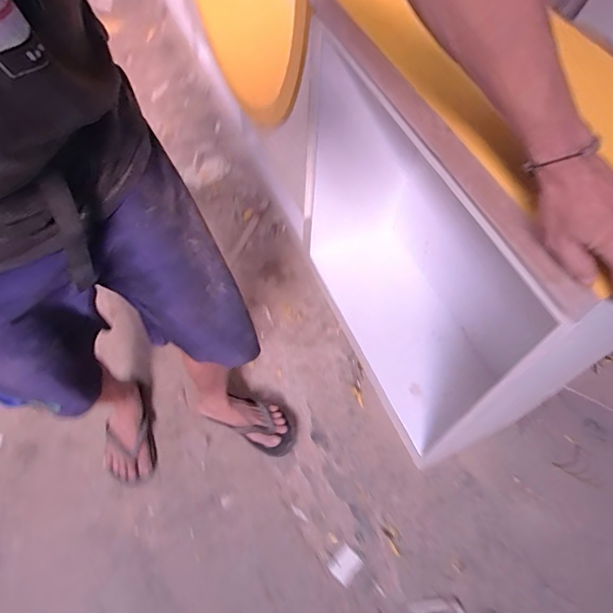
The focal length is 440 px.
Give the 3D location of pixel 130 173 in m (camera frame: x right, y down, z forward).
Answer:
(-0.207, -0.157, 0.532)

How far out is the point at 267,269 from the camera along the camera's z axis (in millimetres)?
1503

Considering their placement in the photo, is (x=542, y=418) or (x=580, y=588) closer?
(x=580, y=588)

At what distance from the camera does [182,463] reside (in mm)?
1137

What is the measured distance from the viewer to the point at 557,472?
3.770ft

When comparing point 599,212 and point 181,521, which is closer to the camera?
point 599,212

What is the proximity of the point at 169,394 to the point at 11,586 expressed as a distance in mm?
505

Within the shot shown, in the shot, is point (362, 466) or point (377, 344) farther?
point (377, 344)

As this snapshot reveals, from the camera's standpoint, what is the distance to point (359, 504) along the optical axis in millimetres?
1114

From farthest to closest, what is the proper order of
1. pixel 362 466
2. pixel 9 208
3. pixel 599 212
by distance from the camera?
pixel 362 466 → pixel 9 208 → pixel 599 212

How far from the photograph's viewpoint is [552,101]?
344mm

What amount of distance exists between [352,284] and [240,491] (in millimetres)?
667

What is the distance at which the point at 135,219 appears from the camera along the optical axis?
57.0cm

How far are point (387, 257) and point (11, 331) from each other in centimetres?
107.9

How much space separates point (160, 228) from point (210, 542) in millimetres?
790

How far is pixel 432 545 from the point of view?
1062mm

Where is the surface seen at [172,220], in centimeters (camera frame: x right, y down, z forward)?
(-17.8, -11.5, 59.9)

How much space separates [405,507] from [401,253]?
29.89 inches

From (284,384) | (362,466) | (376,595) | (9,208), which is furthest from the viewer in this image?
(284,384)

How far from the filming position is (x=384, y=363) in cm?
126.2

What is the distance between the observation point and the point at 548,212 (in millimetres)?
410

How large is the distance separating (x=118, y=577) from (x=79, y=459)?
0.287 meters

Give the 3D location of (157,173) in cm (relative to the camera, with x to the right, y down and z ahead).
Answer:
(-18.8, -17.0, 57.1)
